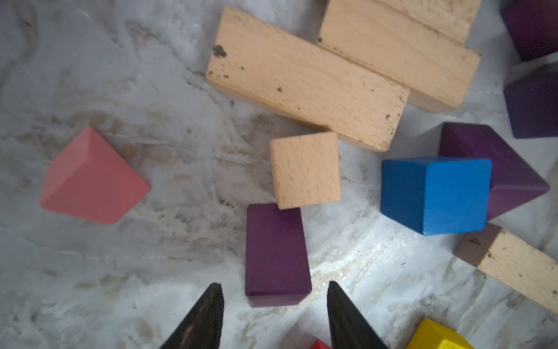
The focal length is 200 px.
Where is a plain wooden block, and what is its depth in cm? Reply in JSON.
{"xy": [268, 68], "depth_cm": 8.0}
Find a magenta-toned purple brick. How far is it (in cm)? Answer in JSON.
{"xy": [466, 147], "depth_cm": 9.4}
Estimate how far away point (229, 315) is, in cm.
10.9
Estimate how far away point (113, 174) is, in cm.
8.4
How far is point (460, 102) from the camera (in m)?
0.090
